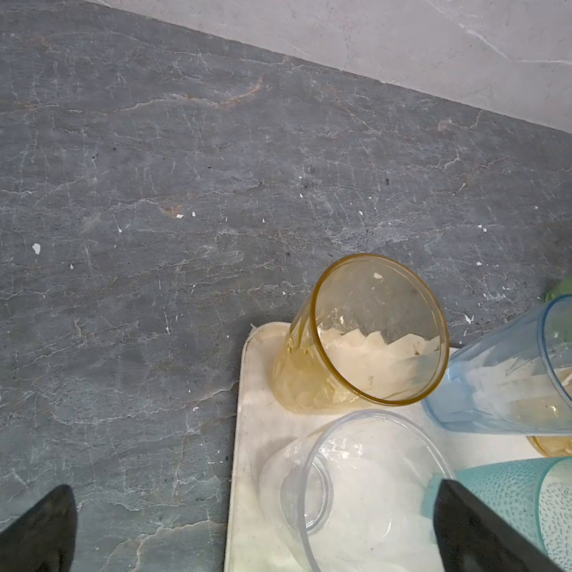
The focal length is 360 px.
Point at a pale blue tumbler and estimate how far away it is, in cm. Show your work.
Position in the image: (517, 387)
Edges: (538, 307), (539, 434)
Span in pixels = √((539 - 538)² + (434 - 307)²) = 127 px
Actual span ≈ 8.1 cm
Depth = focal length · actual span / span in pixels = 360 · 8.1 / 127 = 23.0 cm
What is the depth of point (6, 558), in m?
0.071
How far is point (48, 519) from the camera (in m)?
0.083
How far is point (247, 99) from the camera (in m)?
0.445
